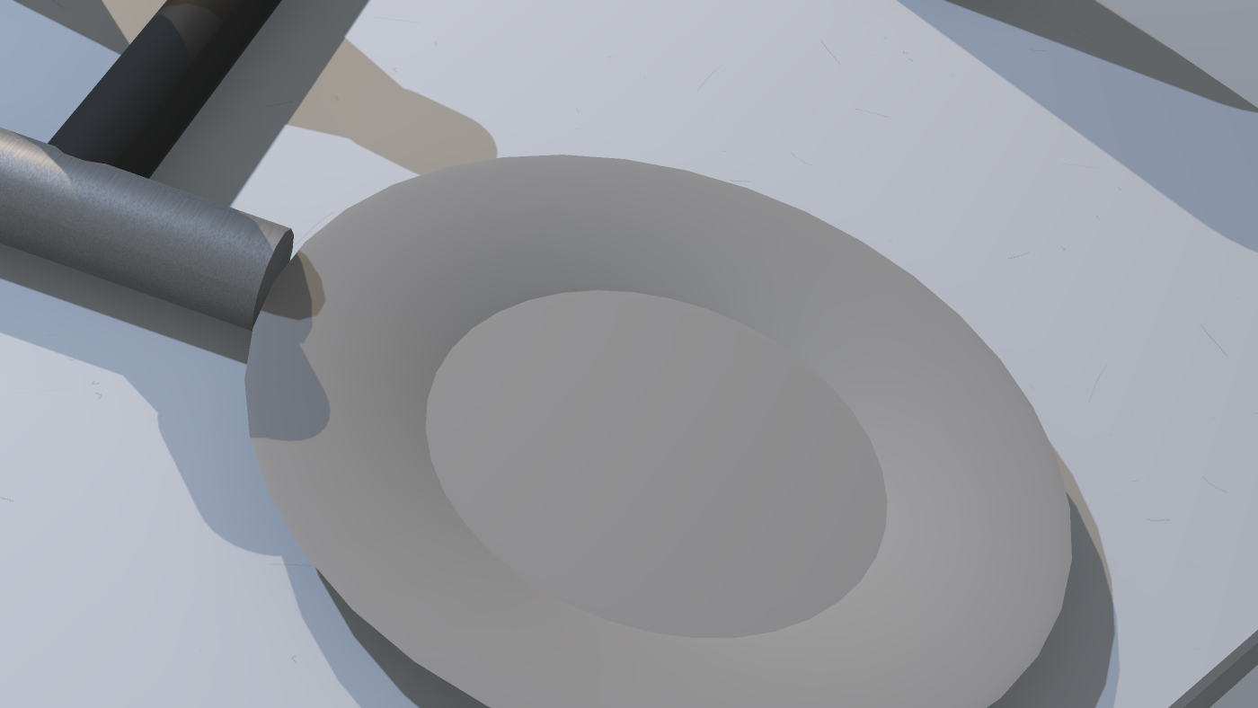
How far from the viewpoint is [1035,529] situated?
493 mm

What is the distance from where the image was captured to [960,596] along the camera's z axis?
0.47 meters

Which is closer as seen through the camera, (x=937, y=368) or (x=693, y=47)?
(x=937, y=368)

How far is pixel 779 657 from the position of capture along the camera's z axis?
1.475 ft

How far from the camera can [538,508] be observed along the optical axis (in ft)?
1.54

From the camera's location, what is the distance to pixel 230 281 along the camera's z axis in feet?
1.57

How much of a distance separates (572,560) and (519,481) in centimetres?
2.6

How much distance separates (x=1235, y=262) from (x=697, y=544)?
242mm

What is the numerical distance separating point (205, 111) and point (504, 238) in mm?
96

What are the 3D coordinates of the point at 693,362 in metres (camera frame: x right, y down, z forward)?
(0.017, 0.002, 0.522)

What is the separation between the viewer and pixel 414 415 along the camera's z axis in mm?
481

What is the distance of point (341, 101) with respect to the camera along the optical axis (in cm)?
57.3

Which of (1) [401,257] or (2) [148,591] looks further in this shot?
(1) [401,257]

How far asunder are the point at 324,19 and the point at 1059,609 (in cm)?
28.3

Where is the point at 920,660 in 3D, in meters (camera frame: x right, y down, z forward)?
(0.066, 0.070, 0.454)

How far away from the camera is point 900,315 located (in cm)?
54.4

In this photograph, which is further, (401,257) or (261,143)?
(261,143)
